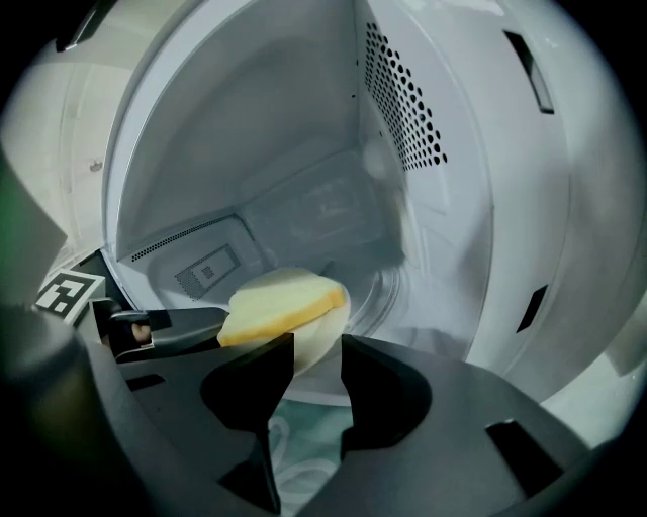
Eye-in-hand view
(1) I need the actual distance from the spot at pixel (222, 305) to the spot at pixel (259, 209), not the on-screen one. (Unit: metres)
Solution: 0.211 metres
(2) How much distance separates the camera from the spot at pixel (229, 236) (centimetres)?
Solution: 30.8 centimetres
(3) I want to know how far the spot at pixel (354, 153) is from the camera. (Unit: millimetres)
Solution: 225 millimetres
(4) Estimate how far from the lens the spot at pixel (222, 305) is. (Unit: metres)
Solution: 0.247 metres
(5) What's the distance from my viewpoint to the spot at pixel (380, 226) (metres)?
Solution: 0.276 metres
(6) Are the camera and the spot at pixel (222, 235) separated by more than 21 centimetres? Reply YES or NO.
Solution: YES
